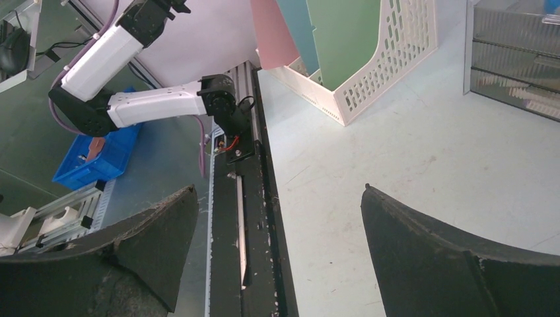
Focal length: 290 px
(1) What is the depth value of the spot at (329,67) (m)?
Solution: About 0.515m.
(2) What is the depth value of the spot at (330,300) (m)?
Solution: About 0.393m.
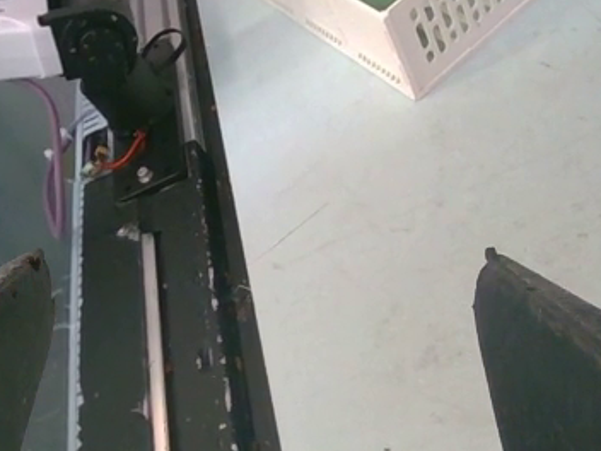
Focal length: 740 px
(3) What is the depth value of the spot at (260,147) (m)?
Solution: About 0.619m.
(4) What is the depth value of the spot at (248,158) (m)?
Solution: About 0.618m.
